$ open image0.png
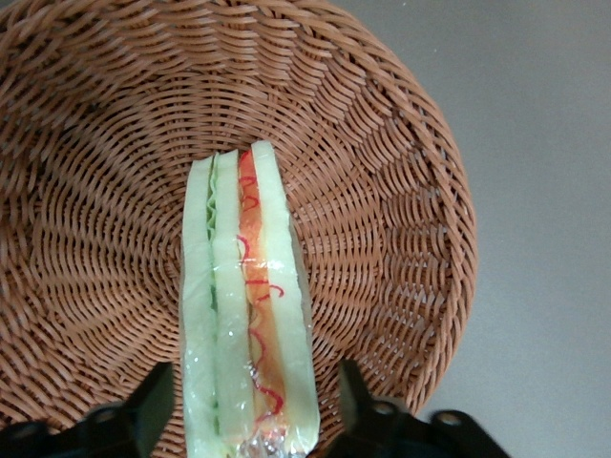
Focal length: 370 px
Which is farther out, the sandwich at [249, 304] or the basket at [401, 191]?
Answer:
basket
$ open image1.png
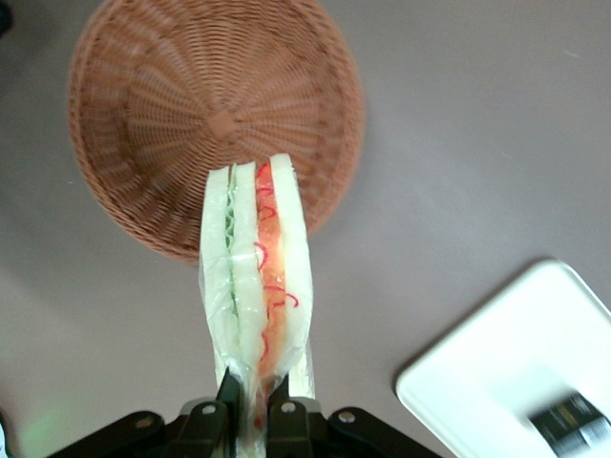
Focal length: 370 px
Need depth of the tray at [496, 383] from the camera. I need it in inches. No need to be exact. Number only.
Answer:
19
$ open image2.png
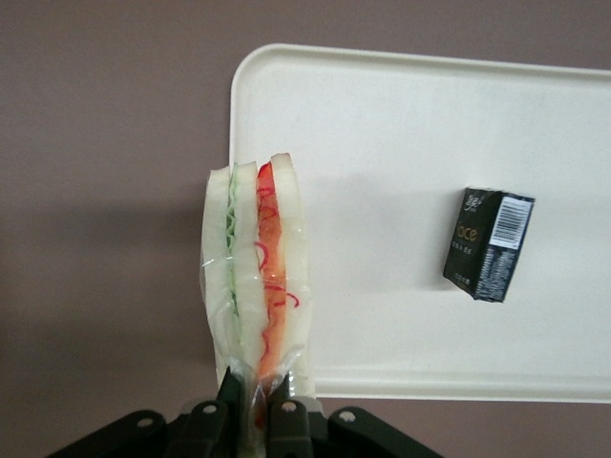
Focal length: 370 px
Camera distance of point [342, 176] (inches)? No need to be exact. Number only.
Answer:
11
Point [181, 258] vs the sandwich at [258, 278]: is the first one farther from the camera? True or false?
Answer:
True.
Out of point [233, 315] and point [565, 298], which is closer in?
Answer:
point [233, 315]
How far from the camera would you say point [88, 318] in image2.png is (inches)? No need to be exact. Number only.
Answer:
12
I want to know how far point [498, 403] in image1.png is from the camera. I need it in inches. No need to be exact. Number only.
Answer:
19
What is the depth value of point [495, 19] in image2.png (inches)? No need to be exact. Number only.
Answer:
11
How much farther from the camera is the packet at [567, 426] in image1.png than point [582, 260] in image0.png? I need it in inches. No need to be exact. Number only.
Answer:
7
